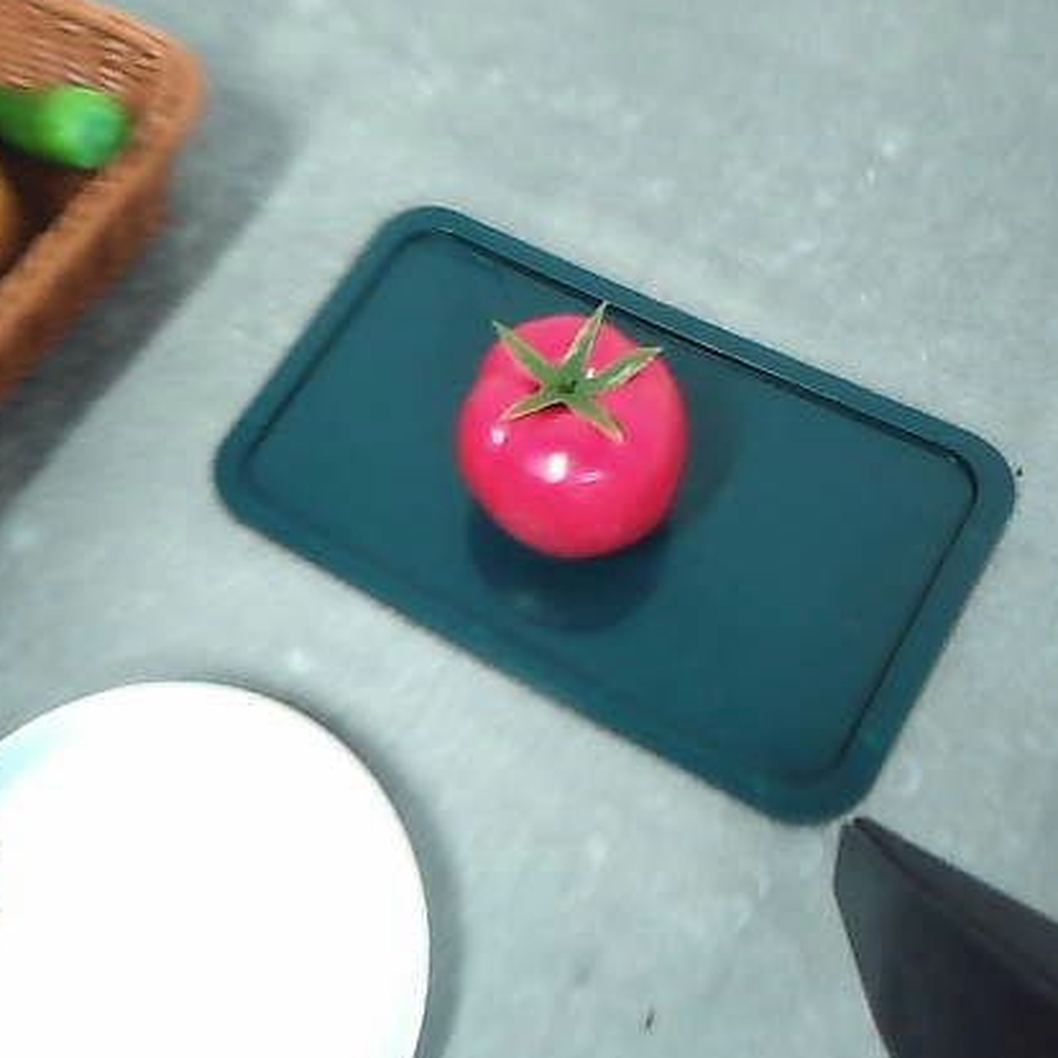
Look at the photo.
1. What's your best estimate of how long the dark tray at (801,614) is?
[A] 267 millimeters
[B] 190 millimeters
A
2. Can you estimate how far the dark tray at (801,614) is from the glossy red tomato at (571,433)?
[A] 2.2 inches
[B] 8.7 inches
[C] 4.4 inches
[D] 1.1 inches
C
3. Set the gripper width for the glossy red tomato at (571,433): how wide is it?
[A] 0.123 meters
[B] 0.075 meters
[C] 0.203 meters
B
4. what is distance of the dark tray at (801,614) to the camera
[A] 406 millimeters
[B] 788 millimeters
A
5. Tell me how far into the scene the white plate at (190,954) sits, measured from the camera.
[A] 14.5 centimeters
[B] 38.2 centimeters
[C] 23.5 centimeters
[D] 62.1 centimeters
B
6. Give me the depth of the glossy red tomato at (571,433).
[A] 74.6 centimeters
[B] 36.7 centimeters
B
